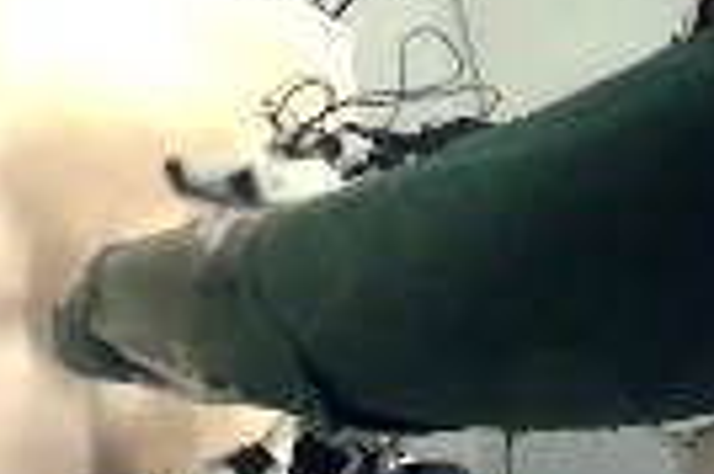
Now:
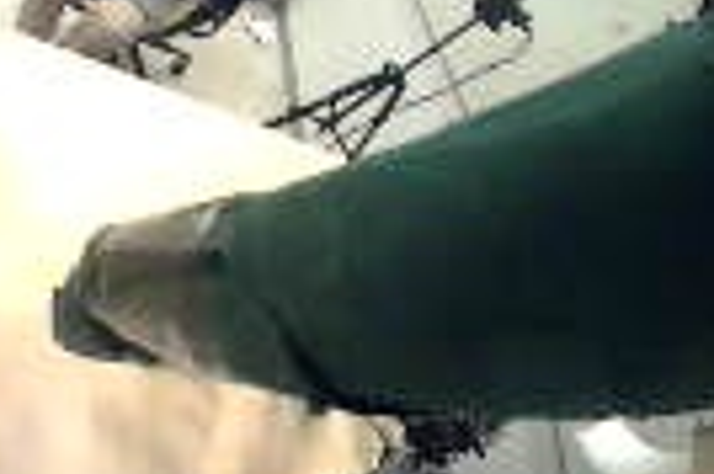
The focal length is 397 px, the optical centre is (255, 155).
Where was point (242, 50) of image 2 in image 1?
out of view
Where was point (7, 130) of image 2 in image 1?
out of view
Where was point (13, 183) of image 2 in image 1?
out of view
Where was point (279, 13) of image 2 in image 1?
out of view
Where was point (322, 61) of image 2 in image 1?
out of view
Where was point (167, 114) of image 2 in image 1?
out of view
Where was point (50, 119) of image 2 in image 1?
out of view
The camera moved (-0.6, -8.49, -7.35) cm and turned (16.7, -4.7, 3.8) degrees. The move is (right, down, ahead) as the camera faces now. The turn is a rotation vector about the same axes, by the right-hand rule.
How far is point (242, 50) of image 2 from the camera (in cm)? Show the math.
Same point in image 1: out of view, so can't triangulate
Depth by eye: about 211.2 cm
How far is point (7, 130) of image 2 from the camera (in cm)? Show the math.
Same point in image 1: out of view, so can't triangulate
Depth by eye: about 47.2 cm
